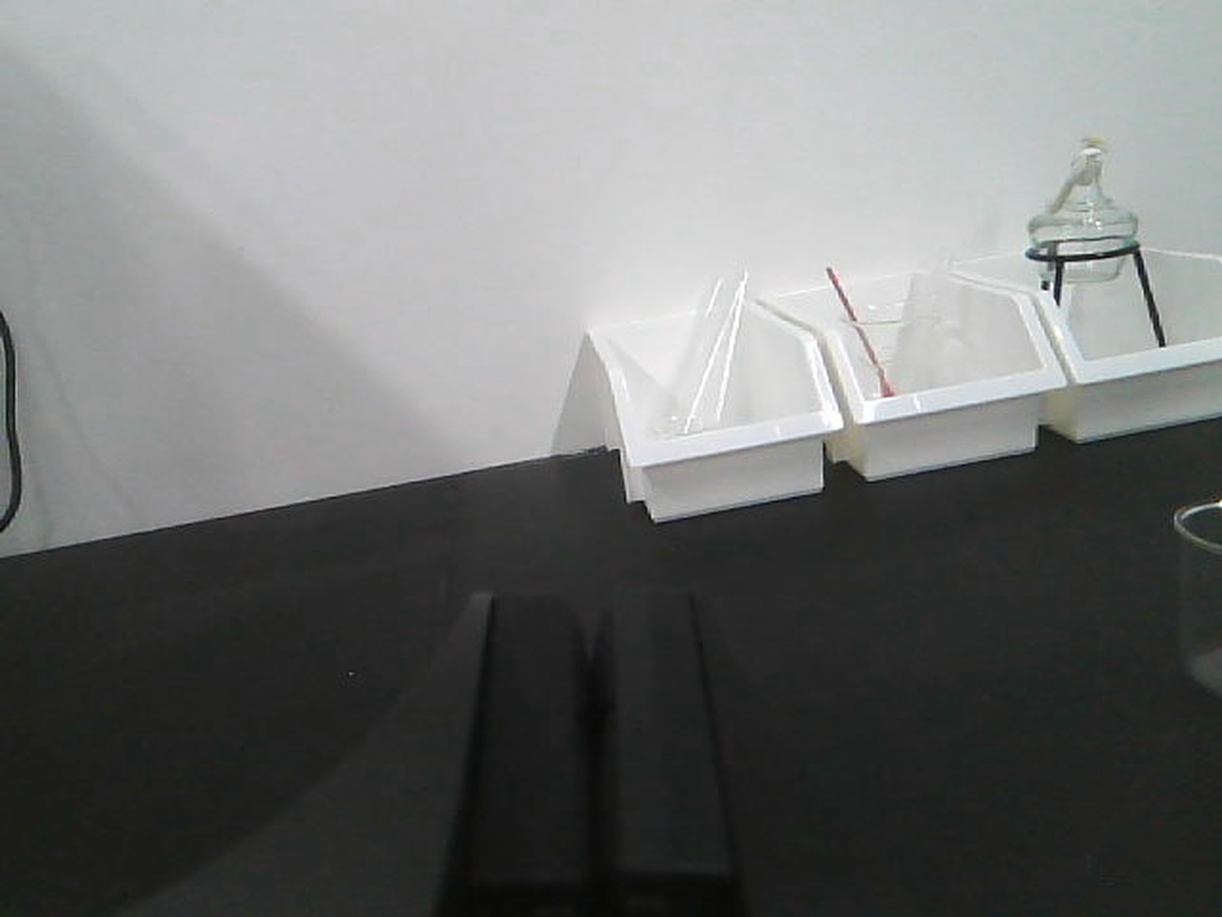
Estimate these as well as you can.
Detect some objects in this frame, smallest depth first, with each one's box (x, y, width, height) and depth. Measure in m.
- white plastic bin: [766, 273, 299, 207]; 0.738 m
- black metal stand: [1025, 243, 142, 105]; 0.742 m
- white plastic bin: [588, 304, 254, 218]; 0.746 m
- white plastic bin: [957, 248, 265, 193]; 0.836 m
- clear plastic tube: [655, 273, 92, 163]; 0.856 m
- clear glass cup: [840, 309, 101, 90]; 0.865 m

